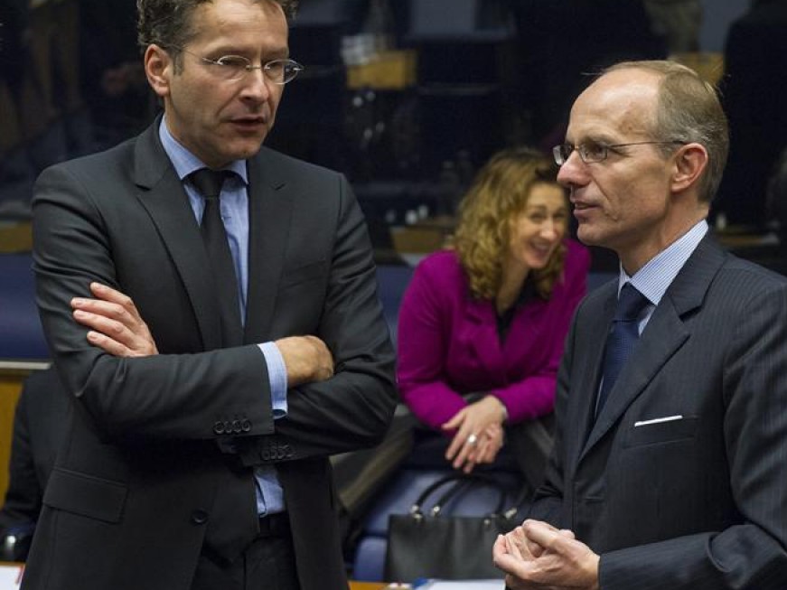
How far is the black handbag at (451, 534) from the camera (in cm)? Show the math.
Edge pixels: (388, 525), (514, 525)
True span ≈ 31.0 cm
Apparent span = 514 - 388 = 126 px
Focal length ≈ 3300 px
Depth = focal length * true span / apparent span = 3300 * 31.0 / 126 = 811.9 cm
